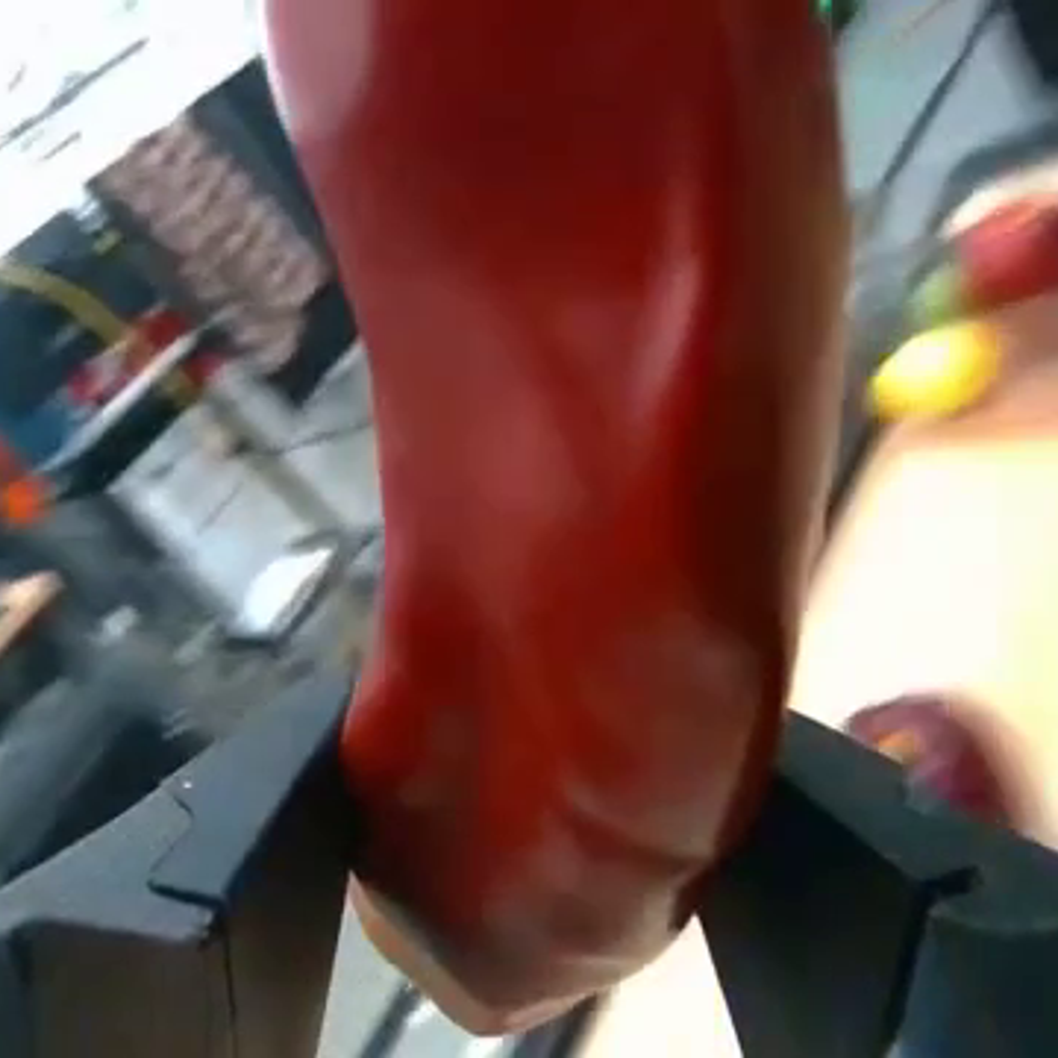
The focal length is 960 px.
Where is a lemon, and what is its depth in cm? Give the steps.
Location: (938, 371)
Endpoints: (921, 333), (947, 411)
Size in the image = √((947 - 921)² + (411 - 333)²) = 82 px
True size ≈ 5.0 cm
Distance from the camera = focal length · true size / size in the image = 960 · 5.0 / 82 = 58.5 cm
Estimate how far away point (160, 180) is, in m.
3.183
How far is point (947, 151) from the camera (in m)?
2.842
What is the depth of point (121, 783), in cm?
231.0
